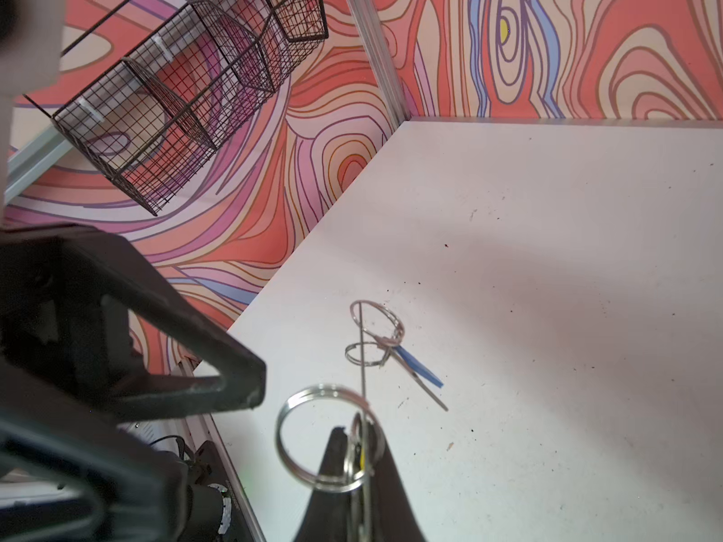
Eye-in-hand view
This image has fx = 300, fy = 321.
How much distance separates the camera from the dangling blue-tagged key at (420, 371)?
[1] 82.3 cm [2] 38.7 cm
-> 2
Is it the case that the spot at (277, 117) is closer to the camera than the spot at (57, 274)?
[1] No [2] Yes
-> 1
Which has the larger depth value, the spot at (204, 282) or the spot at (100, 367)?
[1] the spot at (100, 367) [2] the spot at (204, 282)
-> 2
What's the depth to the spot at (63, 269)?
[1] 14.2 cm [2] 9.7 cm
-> 2
